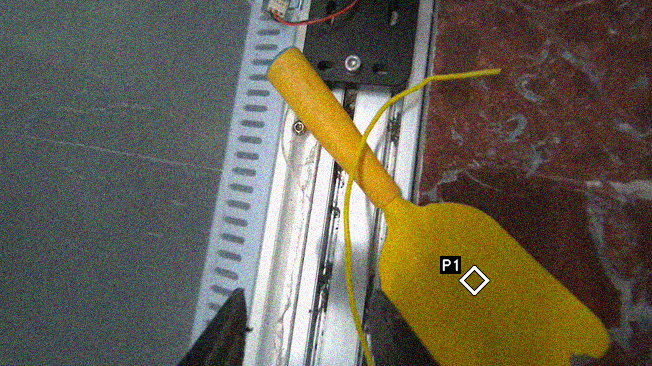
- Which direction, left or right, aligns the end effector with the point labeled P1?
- The answer is right.
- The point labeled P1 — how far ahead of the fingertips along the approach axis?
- Still 25 mm.
